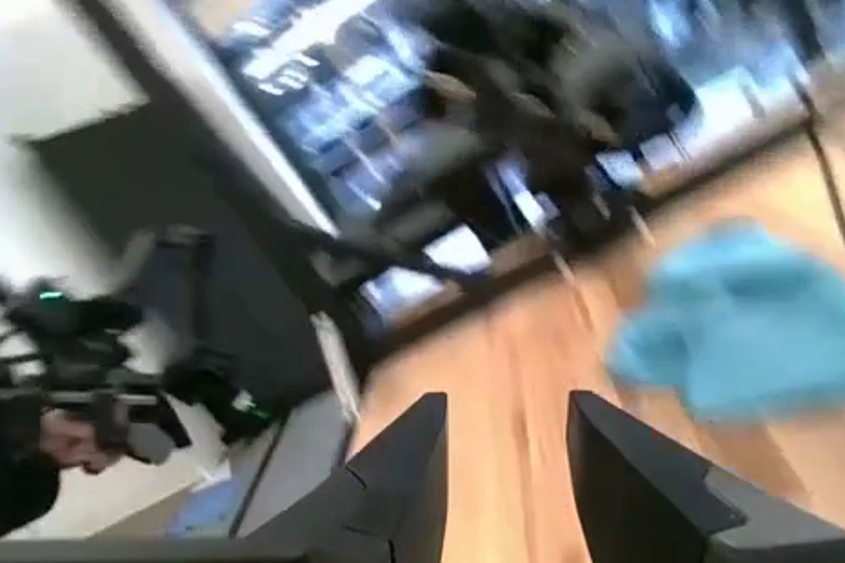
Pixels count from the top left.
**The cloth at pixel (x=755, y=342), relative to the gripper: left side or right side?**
Right

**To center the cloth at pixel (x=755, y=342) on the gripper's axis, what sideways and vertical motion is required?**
8.5in right, 4.8in down

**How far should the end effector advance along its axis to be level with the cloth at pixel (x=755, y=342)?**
12.5in

